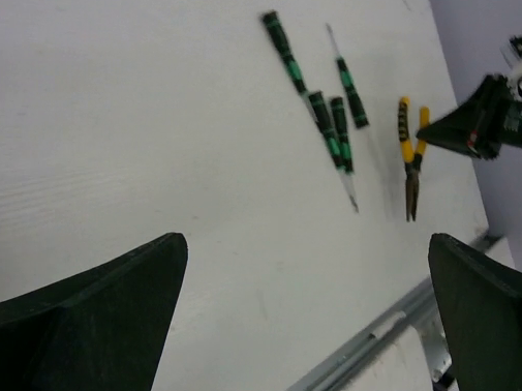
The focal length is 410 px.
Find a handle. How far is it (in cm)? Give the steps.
Location: (336, 103)
Opposite edges: (335, 98), (350, 173)
Size in the image = sqrt((350 - 335)^2 + (173 - 98)^2) = 76 px
True size: about 9.4 cm
Distance from the camera = focal length * true size / size in the image = 410 * 9.4 / 76 = 50.7 cm
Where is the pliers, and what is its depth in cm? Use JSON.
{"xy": [412, 157], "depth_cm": 54.5}
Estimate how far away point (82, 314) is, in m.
0.086
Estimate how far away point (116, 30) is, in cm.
32.4
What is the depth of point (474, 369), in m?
0.106
